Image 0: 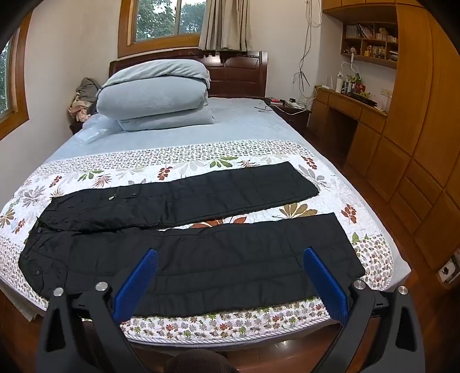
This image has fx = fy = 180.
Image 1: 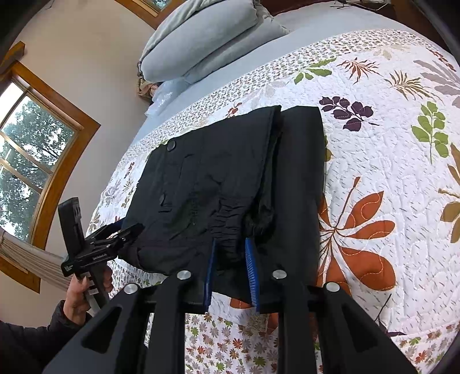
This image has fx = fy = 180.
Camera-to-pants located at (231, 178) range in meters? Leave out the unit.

0.157

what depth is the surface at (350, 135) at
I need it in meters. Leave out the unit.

0.165

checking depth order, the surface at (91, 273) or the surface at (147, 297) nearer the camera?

surface at (147, 297)

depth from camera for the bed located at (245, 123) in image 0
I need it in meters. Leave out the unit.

1.069

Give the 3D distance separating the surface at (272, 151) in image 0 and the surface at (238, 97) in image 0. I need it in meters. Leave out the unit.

1.315

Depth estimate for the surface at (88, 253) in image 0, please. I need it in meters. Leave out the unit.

0.295

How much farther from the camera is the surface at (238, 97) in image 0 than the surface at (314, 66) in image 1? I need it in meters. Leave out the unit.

1.487

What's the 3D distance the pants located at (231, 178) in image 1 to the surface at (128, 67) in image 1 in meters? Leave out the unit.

2.288

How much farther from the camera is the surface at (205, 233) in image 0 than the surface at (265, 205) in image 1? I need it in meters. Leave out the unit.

0.244

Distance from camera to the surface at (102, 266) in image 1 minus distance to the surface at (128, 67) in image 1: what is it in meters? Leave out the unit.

-1.191

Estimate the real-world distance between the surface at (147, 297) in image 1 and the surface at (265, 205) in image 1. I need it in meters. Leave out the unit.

0.102

